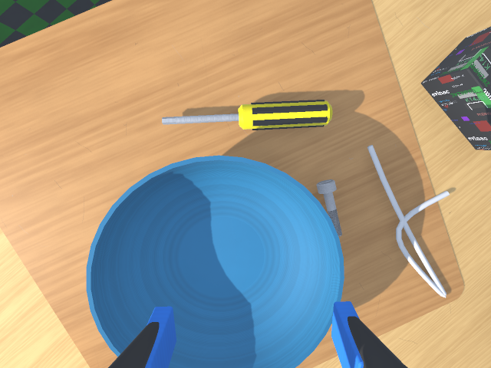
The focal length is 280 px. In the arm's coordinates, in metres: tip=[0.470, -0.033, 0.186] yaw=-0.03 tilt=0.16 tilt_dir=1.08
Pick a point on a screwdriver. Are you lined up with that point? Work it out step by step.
Screwdriver: pixel (268, 115)
Spot straight below the gripper: (240, 216)
Error right in the image ≈ 0.023 m
Error up in the image ≈ 0.081 m
Image right, in the arm's axes = (cos(yaw), sin(yaw)) = (cos(-0.03), sin(-0.03)) = (1.000, -0.030)
Image up, in the arm's axes = (-sin(yaw), cos(yaw)) = (0.030, 1.000)
Move = error right × image right + error up × image up = 0.023 × (1.000, -0.030) + 0.081 × (0.030, 1.000) = (0.025, 0.080) m
Goal = tip + move = (0.470, -0.033) + (0.025, 0.080) = (0.495, 0.047) m
Distance to move = √(0.025² + 0.080²) = 0.084 m
Lined up (within 0.02 m)? 0.084 ≥ 0.02, so no
